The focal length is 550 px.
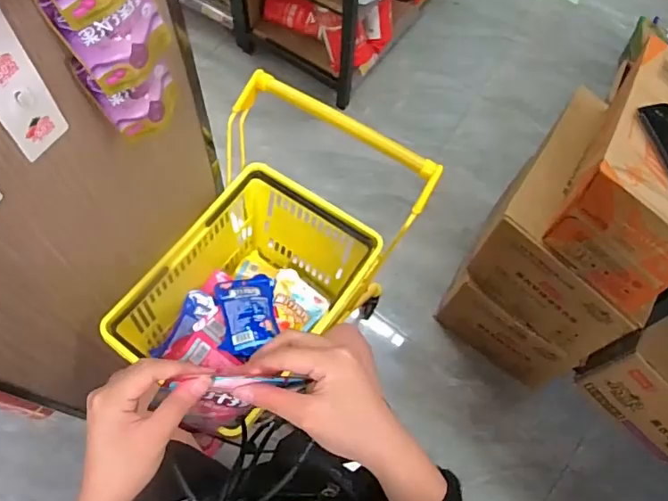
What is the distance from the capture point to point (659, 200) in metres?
0.69

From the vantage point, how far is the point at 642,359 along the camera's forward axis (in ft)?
3.24

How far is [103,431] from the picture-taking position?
0.34 m

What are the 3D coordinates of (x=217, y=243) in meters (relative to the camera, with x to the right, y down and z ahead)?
(-0.218, -0.013, 1.013)

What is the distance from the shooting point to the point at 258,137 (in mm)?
1507

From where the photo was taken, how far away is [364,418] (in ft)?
1.21

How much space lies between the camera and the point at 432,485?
0.38 meters

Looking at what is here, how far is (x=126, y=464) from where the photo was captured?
1.132 ft

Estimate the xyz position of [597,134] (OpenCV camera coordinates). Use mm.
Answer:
(555, -210, 1012)

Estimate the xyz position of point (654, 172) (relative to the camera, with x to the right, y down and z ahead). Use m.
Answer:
(0.491, -0.095, 0.713)

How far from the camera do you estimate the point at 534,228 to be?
0.95 metres

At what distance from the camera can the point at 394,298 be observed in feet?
5.00
